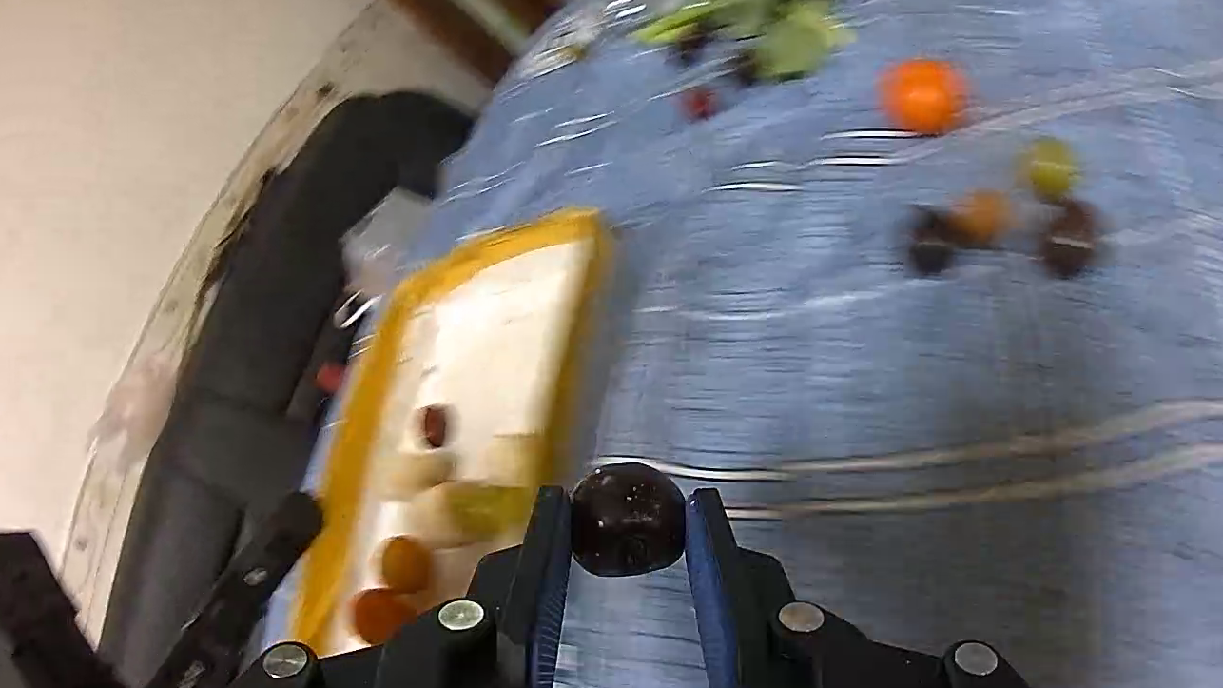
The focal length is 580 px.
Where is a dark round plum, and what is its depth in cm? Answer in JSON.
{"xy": [628, 521], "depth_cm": 11.9}
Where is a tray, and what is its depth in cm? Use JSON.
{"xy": [364, 401], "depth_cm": 36.8}
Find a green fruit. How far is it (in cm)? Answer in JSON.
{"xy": [1049, 167], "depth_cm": 16.4}
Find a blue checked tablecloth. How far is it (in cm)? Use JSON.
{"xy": [1058, 458], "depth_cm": 13.8}
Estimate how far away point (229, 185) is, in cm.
114.7
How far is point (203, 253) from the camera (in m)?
1.092
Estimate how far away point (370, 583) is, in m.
0.332
